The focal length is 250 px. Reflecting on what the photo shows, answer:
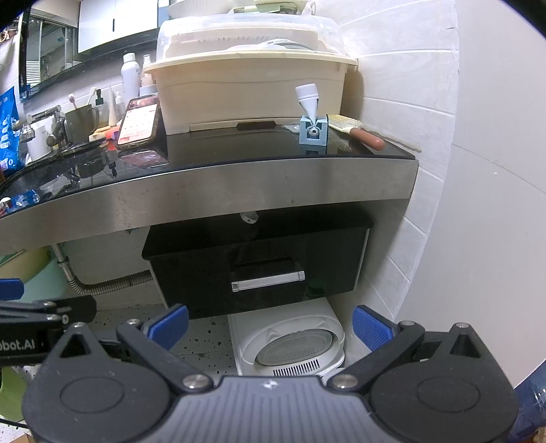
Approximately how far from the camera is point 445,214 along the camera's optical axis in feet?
1.016

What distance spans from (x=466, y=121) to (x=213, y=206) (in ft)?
1.176

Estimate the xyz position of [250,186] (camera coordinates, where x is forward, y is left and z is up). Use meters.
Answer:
(0.316, 0.026, 0.078)

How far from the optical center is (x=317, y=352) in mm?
699

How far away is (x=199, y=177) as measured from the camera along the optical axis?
0.293 metres

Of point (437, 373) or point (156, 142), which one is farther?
point (156, 142)

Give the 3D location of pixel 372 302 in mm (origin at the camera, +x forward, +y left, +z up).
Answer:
(561, -239, -129)

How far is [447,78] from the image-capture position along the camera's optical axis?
0.228 m

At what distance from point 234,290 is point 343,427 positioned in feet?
1.434

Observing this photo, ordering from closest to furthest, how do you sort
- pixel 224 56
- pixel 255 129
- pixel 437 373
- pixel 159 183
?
pixel 437 373 → pixel 159 183 → pixel 224 56 → pixel 255 129

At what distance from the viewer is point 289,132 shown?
413 millimetres

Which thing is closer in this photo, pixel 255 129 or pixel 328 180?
pixel 328 180

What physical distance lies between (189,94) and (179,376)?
19.18 inches

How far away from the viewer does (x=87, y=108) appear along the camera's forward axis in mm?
522

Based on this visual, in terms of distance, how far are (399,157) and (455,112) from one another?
0.393 ft

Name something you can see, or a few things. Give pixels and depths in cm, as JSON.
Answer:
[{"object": "silver bar handle", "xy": [268, 281], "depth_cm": 48.4}, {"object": "brown-handled brush", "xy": [358, 131], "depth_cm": 36.8}, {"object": "black drawer", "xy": [259, 266], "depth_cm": 49.1}, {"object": "cream dish rack", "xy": [253, 85], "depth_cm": 41.1}, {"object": "steel-edged black counter", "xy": [239, 184], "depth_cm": 31.2}, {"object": "lit phone", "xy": [138, 123], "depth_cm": 40.6}]

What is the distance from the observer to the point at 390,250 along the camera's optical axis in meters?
0.468

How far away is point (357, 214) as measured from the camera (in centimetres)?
52.4
